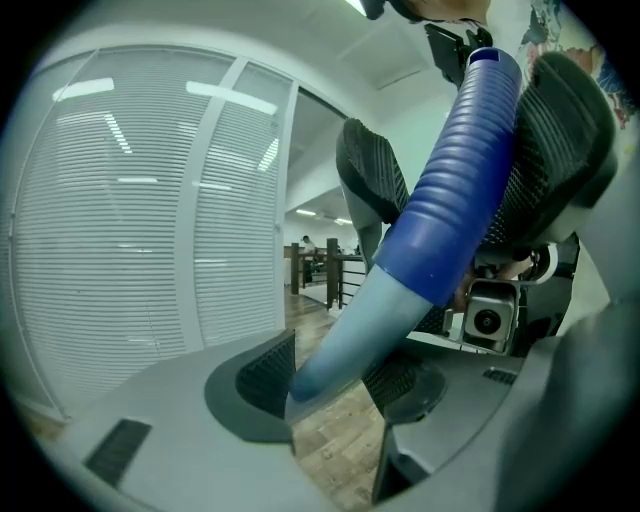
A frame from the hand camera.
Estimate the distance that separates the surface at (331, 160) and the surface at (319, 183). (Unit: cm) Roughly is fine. 54cm
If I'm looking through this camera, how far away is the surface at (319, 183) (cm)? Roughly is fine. 302cm
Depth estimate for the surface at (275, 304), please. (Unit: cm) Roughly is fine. 82cm
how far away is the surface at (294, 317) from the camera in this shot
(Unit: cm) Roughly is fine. 248cm
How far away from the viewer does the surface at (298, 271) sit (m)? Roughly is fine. 4.08m
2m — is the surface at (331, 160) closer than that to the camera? No
